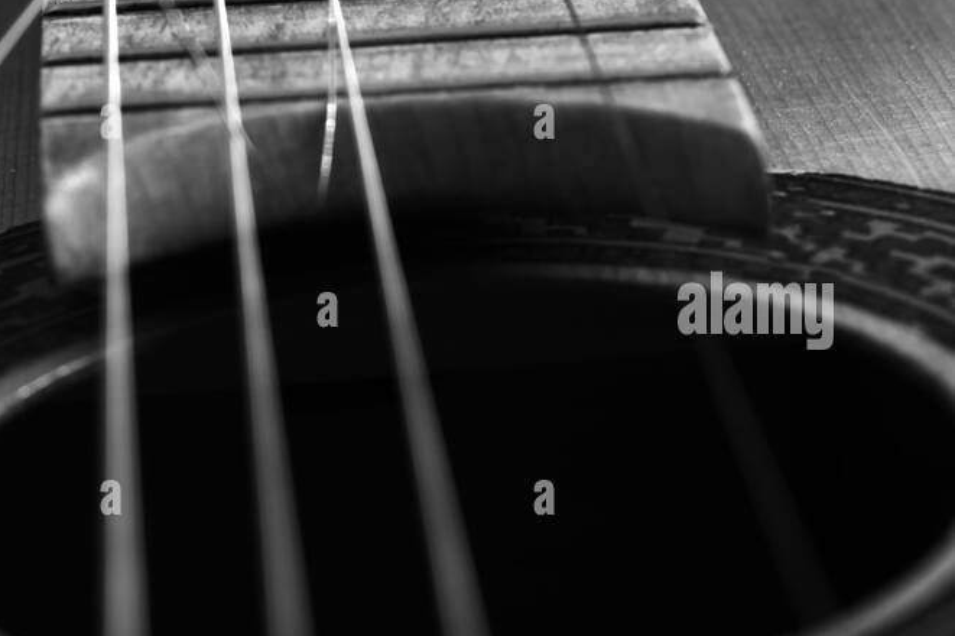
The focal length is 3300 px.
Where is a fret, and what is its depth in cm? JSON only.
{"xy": [399, 68], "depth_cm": 29.3}
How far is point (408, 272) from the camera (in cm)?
28.2
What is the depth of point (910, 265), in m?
0.277
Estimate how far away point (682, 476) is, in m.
0.275
